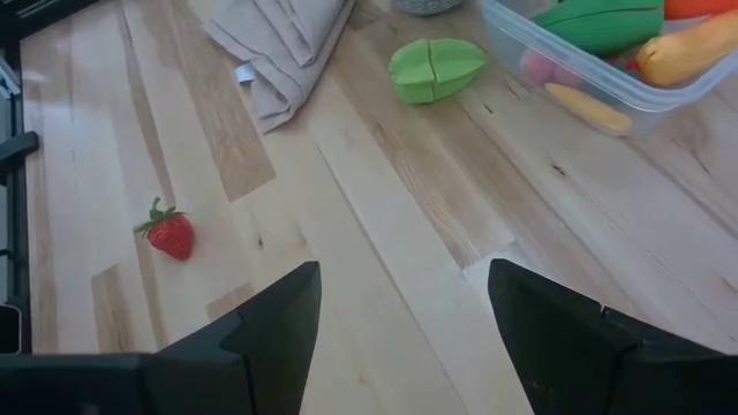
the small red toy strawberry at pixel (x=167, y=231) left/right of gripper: left
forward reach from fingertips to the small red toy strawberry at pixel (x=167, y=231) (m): 0.17
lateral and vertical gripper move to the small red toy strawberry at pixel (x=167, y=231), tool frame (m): left: 0.17, down: 0.06
